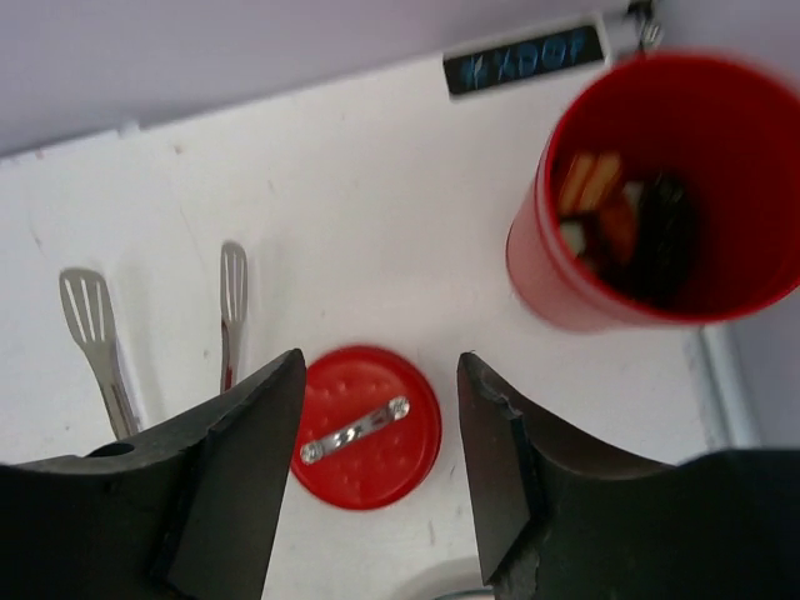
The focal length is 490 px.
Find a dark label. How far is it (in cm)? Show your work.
Position in the image: (525, 60)
Opposite edges: (445, 78), (599, 42)
Size in the image = sqrt((599 - 445)^2 + (78 - 42)^2) = 158 px
Real size: about 11.1 cm
Distance from the camera = focal length * real size / size in the image = 490 * 11.1 / 158 = 34.4 cm
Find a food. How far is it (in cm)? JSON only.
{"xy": [625, 225], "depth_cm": 27.5}
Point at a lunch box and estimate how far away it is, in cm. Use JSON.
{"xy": [366, 473], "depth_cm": 31.6}
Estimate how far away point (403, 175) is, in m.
0.351
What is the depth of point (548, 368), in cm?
33.0
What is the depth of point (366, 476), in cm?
31.6
